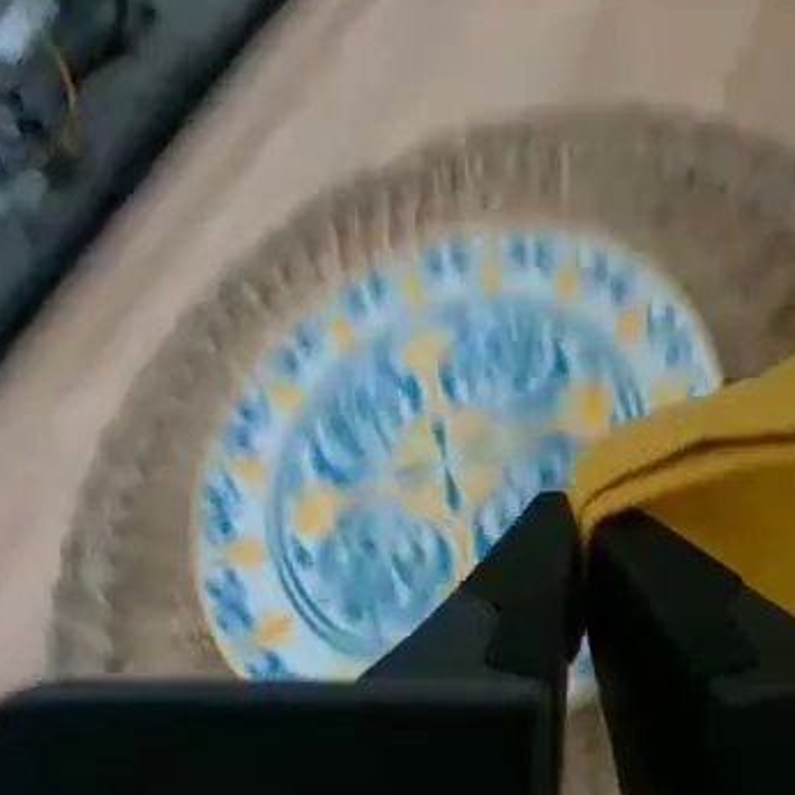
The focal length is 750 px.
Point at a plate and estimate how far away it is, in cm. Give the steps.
Position in the image: (434, 390)
Endpoints: (201, 596), (630, 251)
Span in the image = sqrt((630 - 201)^2 + (596 - 251)^2) = 551 px
Real span ≈ 21.2 cm
Distance from the camera = focal length * real span / span in the image = 750 * 21.2 / 551 = 28.9 cm
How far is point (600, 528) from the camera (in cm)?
9.1
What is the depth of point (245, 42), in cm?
54.8
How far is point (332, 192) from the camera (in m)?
0.419
